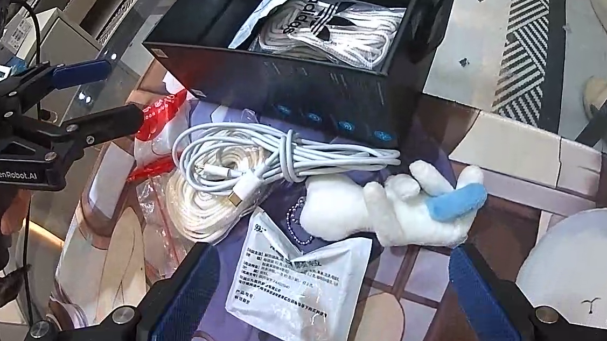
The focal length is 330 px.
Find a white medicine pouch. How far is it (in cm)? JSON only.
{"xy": [297, 297], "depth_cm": 17.0}
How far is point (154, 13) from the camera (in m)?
0.396
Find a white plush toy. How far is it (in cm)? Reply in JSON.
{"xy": [339, 210], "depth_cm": 17.0}
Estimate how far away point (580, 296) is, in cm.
13.5
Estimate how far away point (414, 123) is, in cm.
19.7
